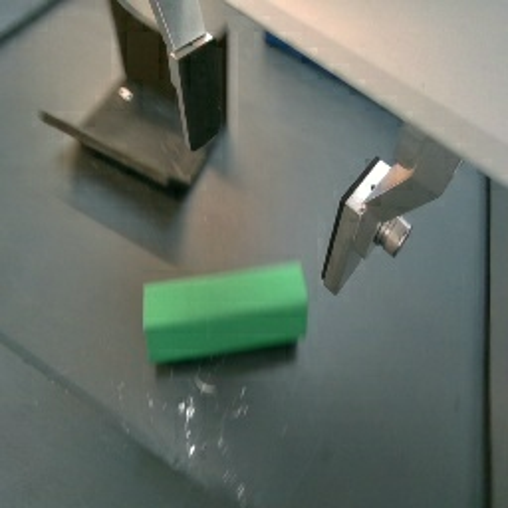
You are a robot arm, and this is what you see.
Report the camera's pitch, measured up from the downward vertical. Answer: Around 34°
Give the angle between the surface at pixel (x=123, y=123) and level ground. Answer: Around 0°
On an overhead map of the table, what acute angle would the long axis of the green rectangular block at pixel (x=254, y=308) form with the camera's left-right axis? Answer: Around 10°
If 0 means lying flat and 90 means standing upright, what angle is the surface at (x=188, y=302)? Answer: Around 1°
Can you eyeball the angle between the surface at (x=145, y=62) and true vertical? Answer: Around 2°
